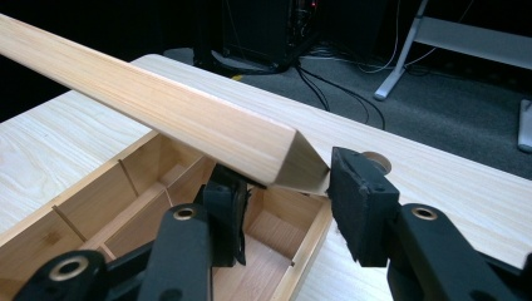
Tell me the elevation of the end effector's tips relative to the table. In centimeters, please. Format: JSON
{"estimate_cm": 20.6}

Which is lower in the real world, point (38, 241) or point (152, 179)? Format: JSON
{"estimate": "point (152, 179)"}

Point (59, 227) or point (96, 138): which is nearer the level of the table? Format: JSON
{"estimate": "point (96, 138)"}

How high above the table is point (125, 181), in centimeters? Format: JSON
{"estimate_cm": 4.6}

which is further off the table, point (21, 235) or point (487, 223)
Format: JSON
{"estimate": "point (21, 235)"}

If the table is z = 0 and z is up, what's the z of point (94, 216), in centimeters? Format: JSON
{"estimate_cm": 3.4}

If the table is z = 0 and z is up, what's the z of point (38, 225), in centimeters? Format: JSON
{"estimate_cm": 7.0}

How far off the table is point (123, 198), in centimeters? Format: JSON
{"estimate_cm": 2.7}

